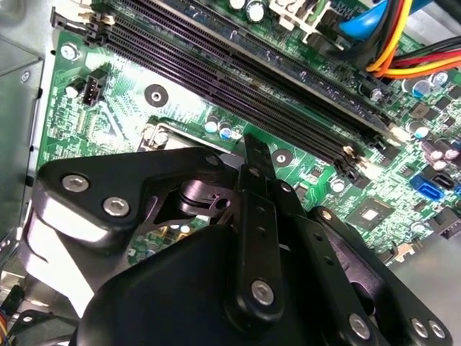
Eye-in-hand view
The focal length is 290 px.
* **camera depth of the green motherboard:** 17.9cm
